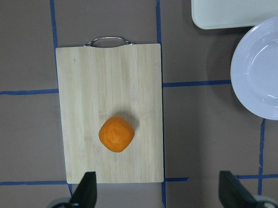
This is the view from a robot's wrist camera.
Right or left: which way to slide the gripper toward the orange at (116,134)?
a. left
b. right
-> a. left
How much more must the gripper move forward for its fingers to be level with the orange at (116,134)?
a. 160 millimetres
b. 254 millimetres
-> b. 254 millimetres
